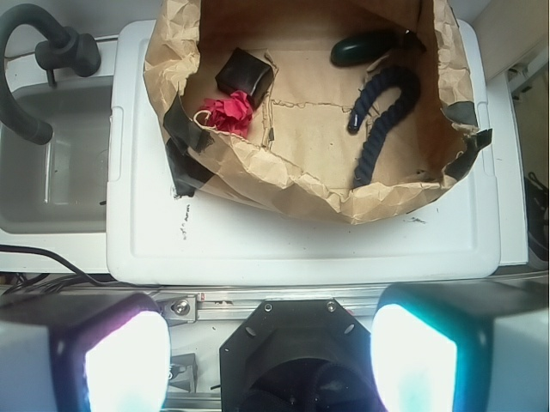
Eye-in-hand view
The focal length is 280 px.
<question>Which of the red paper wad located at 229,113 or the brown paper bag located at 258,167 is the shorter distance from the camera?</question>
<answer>brown paper bag</answer>
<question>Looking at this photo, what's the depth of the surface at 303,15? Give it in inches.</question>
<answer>11.5</answer>
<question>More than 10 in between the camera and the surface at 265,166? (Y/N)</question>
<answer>N</answer>
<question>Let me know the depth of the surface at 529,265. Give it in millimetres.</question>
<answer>303</answer>
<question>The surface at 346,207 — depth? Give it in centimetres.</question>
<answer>19.9</answer>
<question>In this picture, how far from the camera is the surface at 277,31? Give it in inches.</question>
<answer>12.0</answer>
